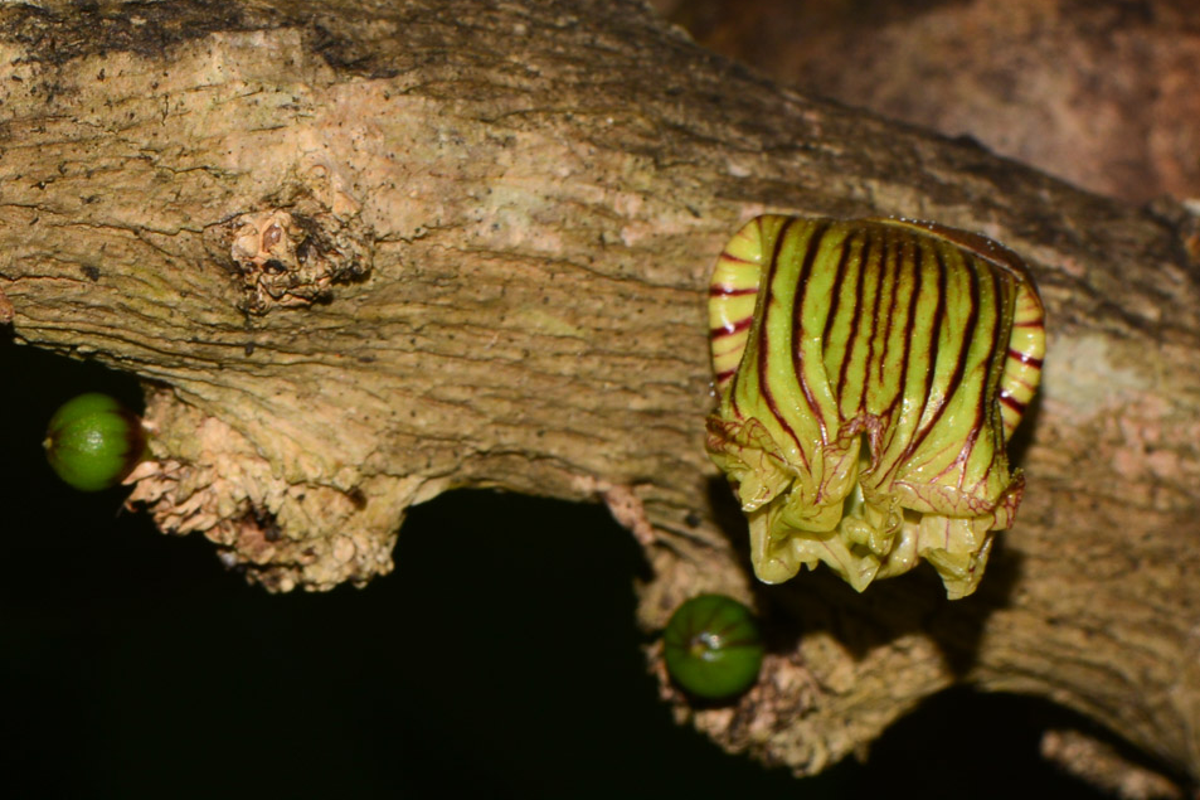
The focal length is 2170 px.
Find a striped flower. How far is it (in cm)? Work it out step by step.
Position in the image: (873, 392)
Endpoints: (855, 223), (887, 576)
Span in pixels = √((887 - 855)² + (576 - 223)²) = 354 px
Real span ≈ 4.8 cm
Distance from the camera = focal length × real span / span in pixels = 2170 × 4.8 / 354 = 29.4 cm
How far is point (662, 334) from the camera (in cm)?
32.7
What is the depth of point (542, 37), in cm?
32.3
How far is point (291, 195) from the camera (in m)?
0.299
